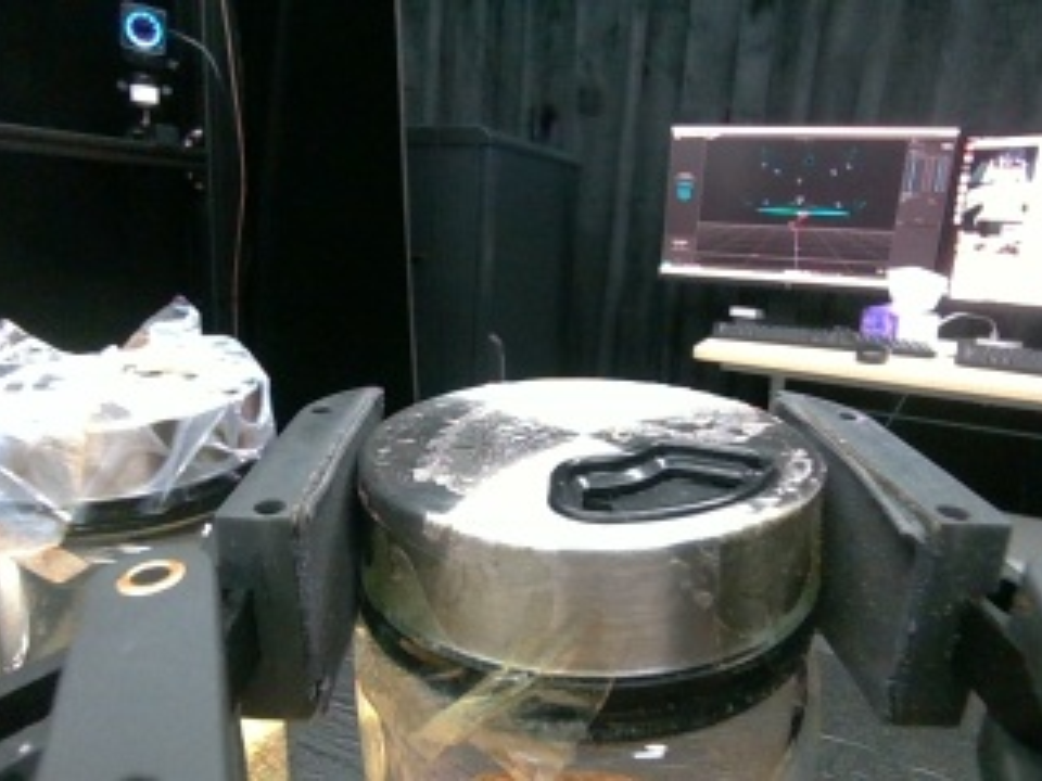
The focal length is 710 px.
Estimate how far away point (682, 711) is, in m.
0.07
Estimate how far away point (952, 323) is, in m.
1.53
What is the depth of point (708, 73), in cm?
186.7
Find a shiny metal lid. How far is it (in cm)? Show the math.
Pixel: (594, 509)
Opposite edges: (369, 528), (818, 528)
Size in pixels = 818 - 369 = 449 px
True size ≈ 4.9 cm
Depth = focal length · true size / size in pixels = 710 · 4.9 / 449 = 7.7 cm
